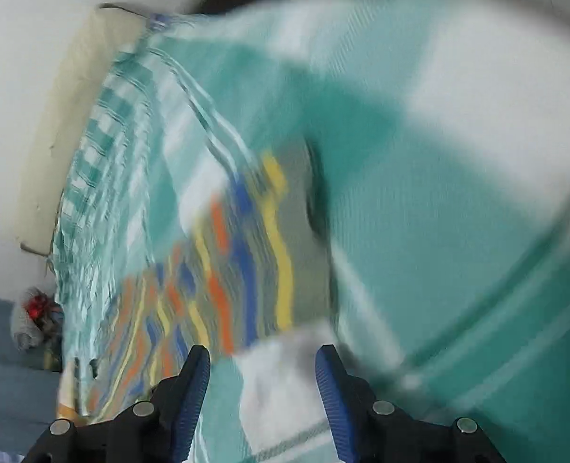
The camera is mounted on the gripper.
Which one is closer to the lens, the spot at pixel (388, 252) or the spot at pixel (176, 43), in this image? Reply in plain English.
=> The spot at pixel (388, 252) is closer to the camera.
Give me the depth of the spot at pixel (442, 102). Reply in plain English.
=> It's roughly 101 mm from the lens.
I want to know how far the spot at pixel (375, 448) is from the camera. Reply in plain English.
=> Depth: 58 mm.
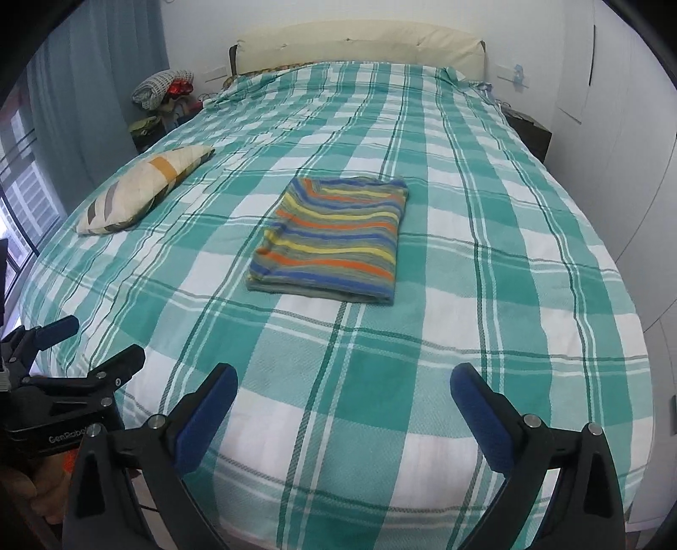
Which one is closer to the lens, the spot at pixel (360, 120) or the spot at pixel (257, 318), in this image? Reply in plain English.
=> The spot at pixel (257, 318) is closer to the camera.
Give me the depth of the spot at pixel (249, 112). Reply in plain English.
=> It's roughly 1050 mm from the lens.
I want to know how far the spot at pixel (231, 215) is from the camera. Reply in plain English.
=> Depth: 432 mm.
